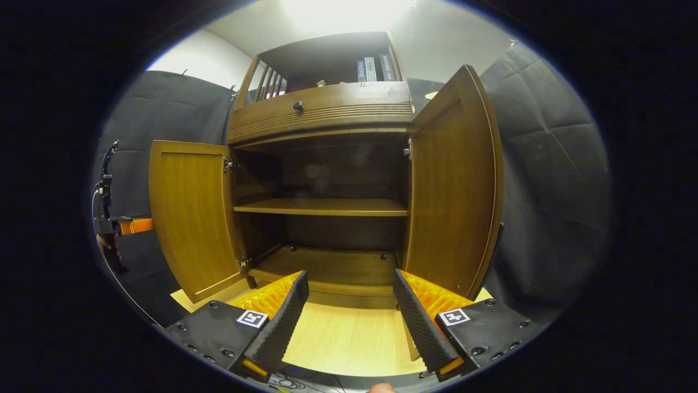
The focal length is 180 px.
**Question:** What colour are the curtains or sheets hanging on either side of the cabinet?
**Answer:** They are dark grey.

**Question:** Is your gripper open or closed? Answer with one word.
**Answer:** Open

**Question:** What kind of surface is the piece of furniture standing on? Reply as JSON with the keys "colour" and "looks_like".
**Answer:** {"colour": "pale yellow-tan", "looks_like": "light wood"}

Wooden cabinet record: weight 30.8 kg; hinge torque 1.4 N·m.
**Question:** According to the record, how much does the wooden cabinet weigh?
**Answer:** It weighs 30.8 kg.

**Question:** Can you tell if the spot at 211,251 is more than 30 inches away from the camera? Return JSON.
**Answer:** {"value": false}

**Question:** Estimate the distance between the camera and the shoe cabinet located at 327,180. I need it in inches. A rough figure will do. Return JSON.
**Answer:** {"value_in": 27}

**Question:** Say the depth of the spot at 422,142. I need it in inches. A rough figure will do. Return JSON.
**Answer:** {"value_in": 11}

